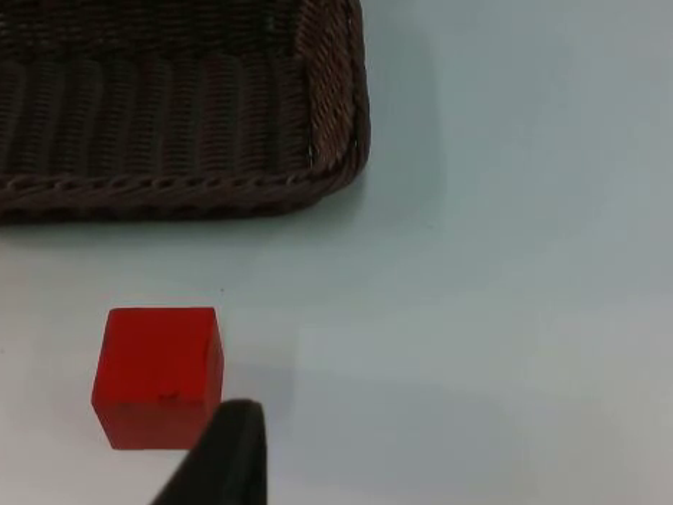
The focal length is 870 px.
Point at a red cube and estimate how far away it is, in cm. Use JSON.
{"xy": [156, 397], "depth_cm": 37.7}
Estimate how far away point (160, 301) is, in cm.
46.4
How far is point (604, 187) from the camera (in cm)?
50.0
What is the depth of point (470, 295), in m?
0.457
